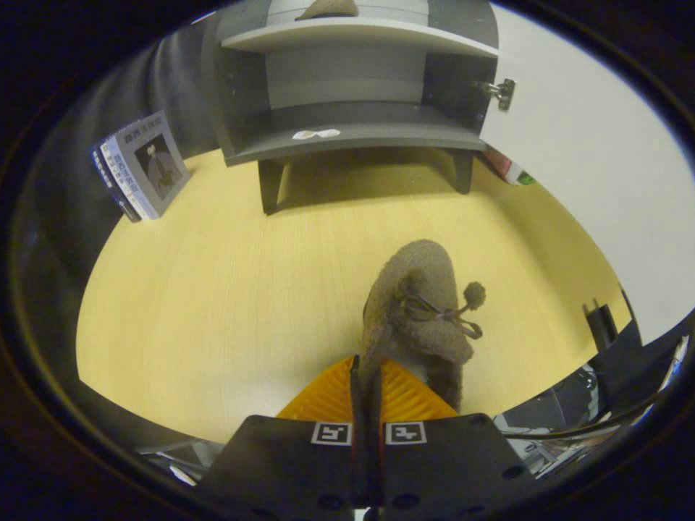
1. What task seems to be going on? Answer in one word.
tidying
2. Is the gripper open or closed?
closed on a shoe
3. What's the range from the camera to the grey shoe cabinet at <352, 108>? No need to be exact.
The camera is 32 cm from the grey shoe cabinet at <352, 108>.
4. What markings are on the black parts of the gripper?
black and white square markers
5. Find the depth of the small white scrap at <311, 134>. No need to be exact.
The camera is 24 cm from the small white scrap at <311, 134>.
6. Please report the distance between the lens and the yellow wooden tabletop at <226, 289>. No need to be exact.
About 26 cm from the camera.
